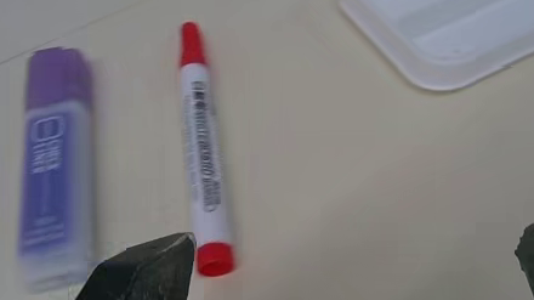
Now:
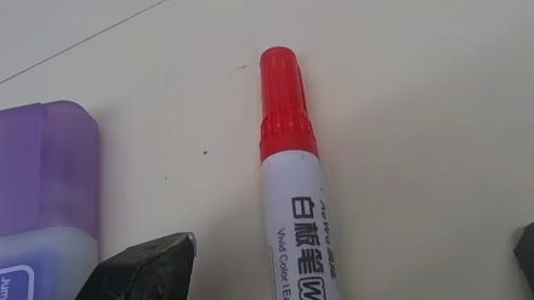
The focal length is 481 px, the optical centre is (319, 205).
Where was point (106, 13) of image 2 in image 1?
[91, 15]
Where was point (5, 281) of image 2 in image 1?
[46, 124]
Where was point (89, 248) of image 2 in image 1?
[88, 116]
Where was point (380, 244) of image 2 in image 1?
[239, 109]
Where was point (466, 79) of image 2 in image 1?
[289, 37]
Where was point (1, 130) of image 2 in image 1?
[40, 59]
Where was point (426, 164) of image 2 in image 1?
[265, 74]
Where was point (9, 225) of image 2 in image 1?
[47, 101]
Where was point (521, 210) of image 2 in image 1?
[309, 90]
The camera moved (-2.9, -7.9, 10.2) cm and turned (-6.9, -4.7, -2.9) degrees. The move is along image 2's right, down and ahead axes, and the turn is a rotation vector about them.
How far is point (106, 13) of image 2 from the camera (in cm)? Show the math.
In image 1: (91, 15)
Lens distortion: small
Without the rotation = (91, 15) rotated by (6.9, 4.7, 2.9) degrees = (138, -58)
Shift in y = -58 - 13 = -71 px
Pixels from centre = -58 - 205 = -263 px
Depth = (focal length * move down - pixels from centre * move ahead) / shift = (481 * (-7.9) - (-263) * 10.2) / (-71) = (-3799.9 - (-2682.6)) / (-71) = -1117.3 / (-71) = 15.7 cm
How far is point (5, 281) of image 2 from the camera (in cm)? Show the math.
In image 1: (46, 124)
Lens distortion: small
Without the rotation = (46, 124) rotated by (6.9, 4.7, 2.9) degrees = (95, 55)
Shift in y = 55 - 281 = -226 px
Pixels from centre = 55 - 205 = -150 px
Depth = (focal length * move down - pixels from centre * move ahead) / shift = (481 * (-7.9) - (-150) * 10.2) / (-226) = (-3799.9 - (-1530)) / (-226) = -2269.9 / (-226) = 10.0 cm
